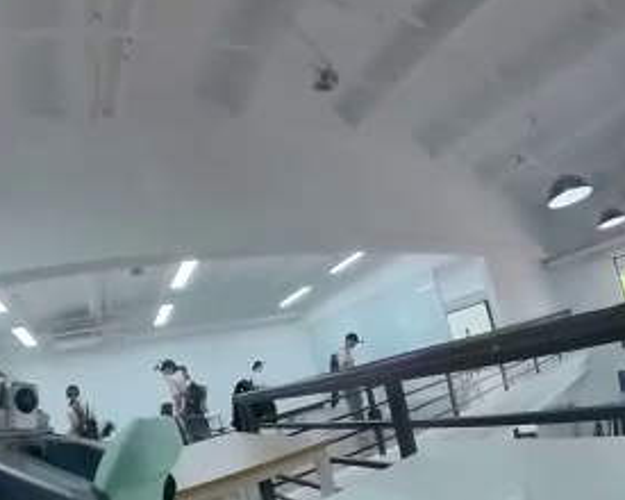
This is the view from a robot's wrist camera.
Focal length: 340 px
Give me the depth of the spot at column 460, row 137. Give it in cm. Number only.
517.3
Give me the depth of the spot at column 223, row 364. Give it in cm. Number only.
543.5
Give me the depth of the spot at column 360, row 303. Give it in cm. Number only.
625.1
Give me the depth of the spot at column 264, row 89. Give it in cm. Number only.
361.0
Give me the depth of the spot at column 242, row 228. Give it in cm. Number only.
326.7
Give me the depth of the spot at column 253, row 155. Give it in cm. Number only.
358.0
